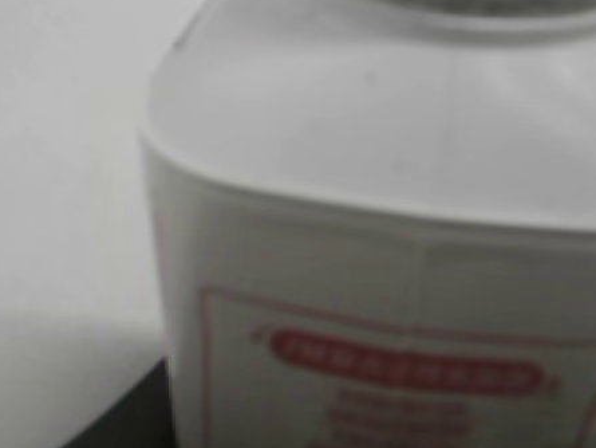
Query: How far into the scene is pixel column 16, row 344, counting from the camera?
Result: Roughly 163 mm.
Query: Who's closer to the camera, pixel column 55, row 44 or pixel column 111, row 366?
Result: It looks like pixel column 111, row 366 is nearer.
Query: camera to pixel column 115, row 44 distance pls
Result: It's roughly 254 mm from the lens.
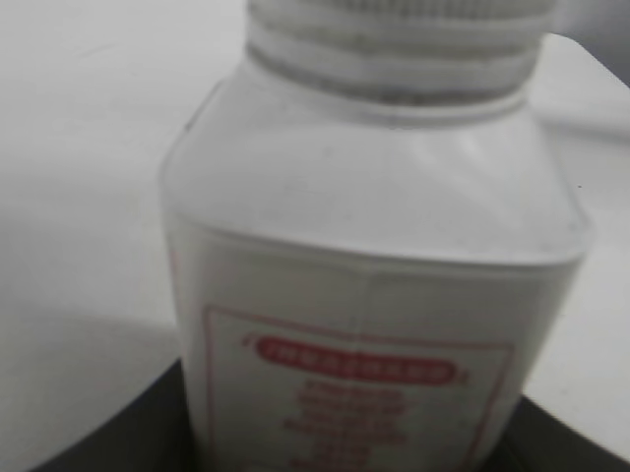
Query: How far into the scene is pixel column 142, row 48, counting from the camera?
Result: Roughly 327 mm.
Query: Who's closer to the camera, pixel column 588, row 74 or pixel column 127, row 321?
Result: It looks like pixel column 127, row 321 is nearer.
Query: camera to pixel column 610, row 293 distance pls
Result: It's roughly 205 mm from the lens.
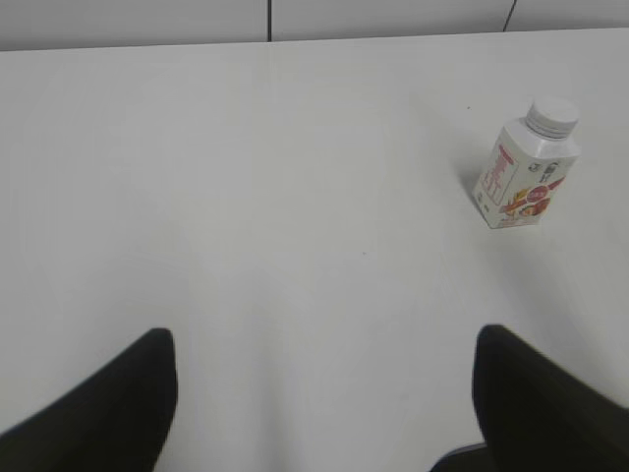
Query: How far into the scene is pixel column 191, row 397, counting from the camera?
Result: Roughly 290 mm.
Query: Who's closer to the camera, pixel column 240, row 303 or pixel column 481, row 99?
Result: It looks like pixel column 240, row 303 is nearer.
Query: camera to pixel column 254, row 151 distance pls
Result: It's roughly 452 mm from the lens.
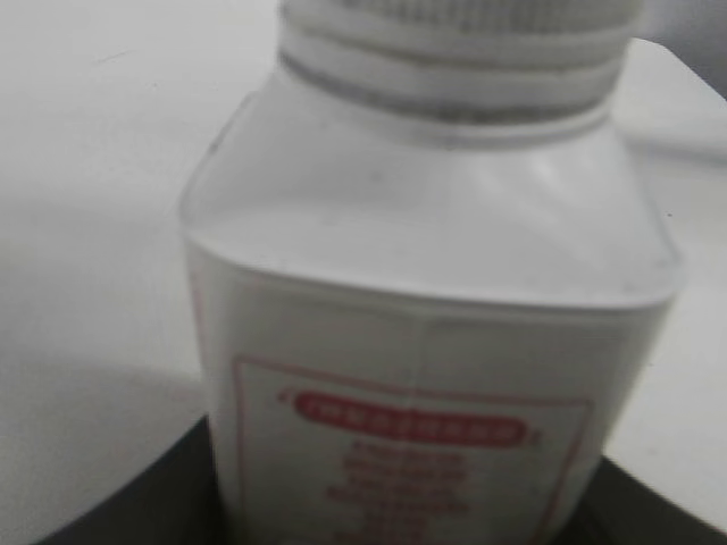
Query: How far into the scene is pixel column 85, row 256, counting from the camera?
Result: Roughly 197 mm.
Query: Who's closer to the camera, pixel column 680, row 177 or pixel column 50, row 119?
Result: It looks like pixel column 50, row 119 is nearer.
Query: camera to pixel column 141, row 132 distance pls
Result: It's roughly 262 mm from the lens.
